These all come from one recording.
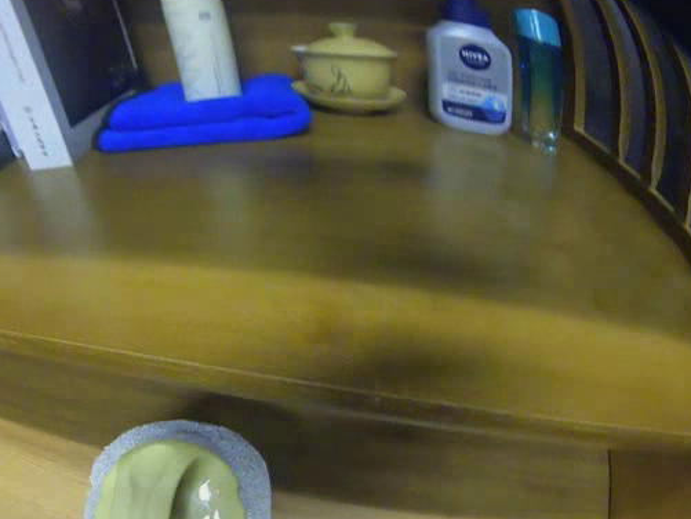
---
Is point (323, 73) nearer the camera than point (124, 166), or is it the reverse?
Point (124, 166).
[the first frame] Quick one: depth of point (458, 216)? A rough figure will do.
211 mm.
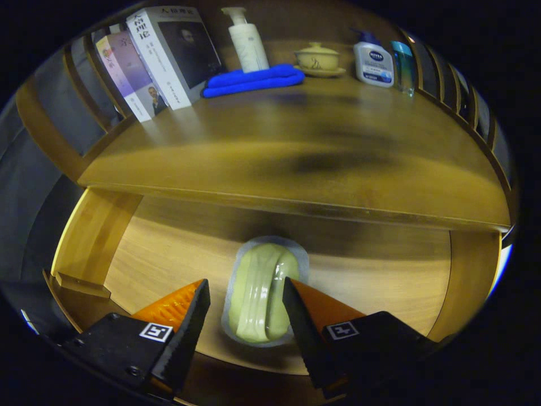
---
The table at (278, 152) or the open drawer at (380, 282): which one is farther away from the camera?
The open drawer.
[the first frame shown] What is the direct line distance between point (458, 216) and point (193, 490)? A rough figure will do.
174 mm.
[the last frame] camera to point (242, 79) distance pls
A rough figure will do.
190 mm.
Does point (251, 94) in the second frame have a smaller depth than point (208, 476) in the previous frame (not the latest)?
No.
